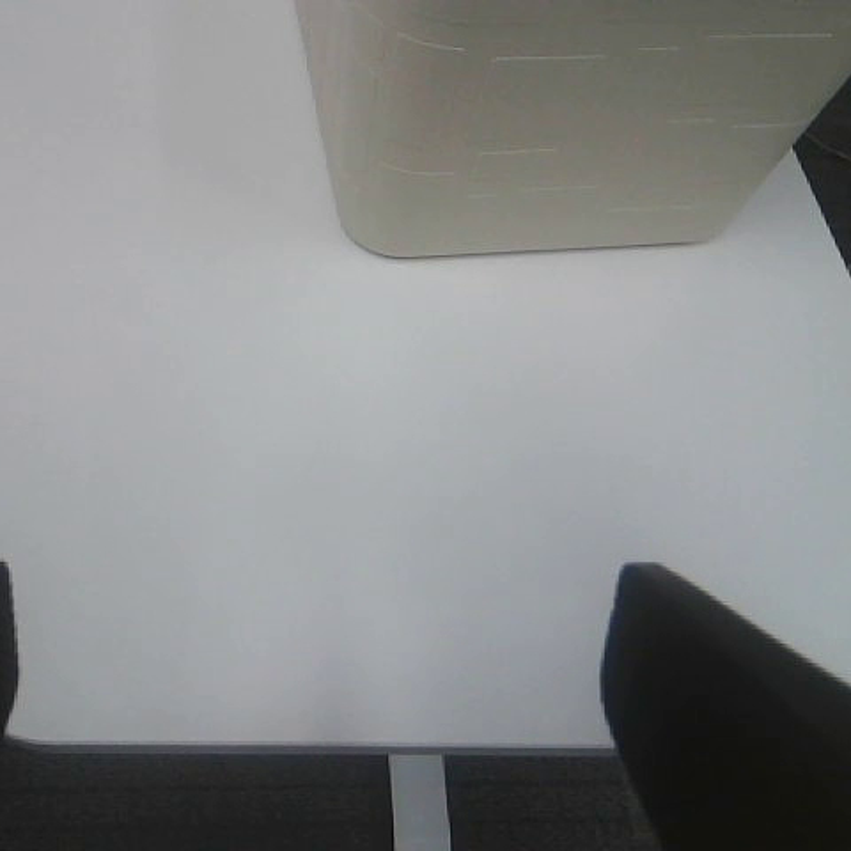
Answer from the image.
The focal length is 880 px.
**Question:** So how far away from us is the beige bin seen at x=569, y=116 in this picture? Use millimetres.
**Answer:** 364

**Question:** In which lateral direction, left or right, does the beige bin seen at x=569, y=116 sit relative to the gripper?
**Answer:** right

